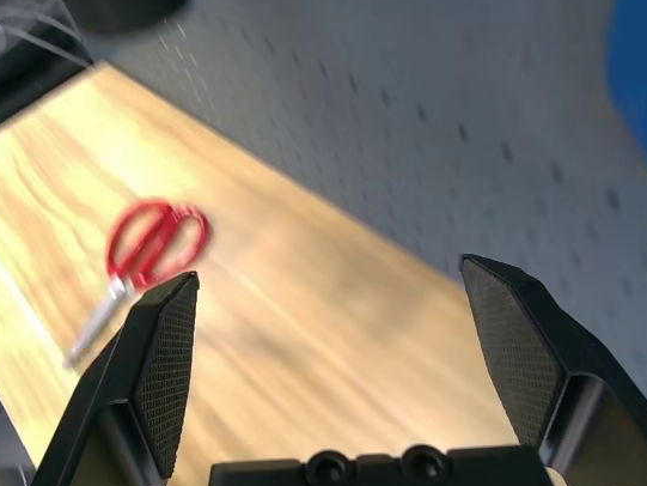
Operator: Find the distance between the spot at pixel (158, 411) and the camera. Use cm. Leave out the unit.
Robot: 9.1
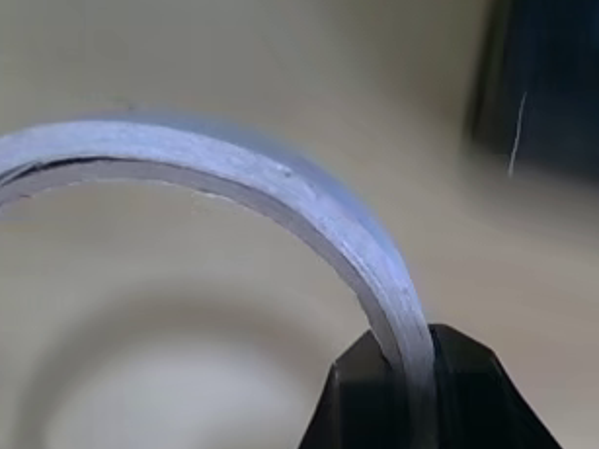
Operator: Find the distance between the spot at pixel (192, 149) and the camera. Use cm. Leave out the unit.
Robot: 10.4
